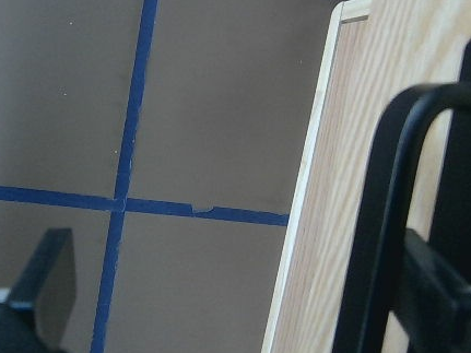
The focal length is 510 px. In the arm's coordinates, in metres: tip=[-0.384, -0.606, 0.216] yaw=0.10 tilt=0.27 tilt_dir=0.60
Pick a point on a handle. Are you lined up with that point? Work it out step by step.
Handle: pixel (371, 251)
Going straight down, the gripper lands at: (142, 152)
Error right in the picture: about 0.028 m
Error up in the picture: about 0.006 m (measured in the arm's xy plane; from this camera angle, the point appears below the landing spot)
Picture right, in the arm's axes = (cos(yaw), sin(yaw)) = (cos(0.10), sin(0.10)) = (0.995, 0.100)
Picture up, in the arm's axes = (-sin(yaw), cos(yaw)) = (-0.100, 0.995)
Move = error right * picture right + error up * picture up = 0.028 * (0.995, 0.100) + 0.006 * (-0.100, 0.995) = (0.027, 0.009) m
Goal = tip + move = (-0.384, -0.606) + (0.027, 0.009) = (-0.357, -0.597) m
Distance to move = sqrt(0.027^2 + 0.009^2) = 0.028 m
Lined up (within 0.02 m)? 0.028 >= 0.02, so no
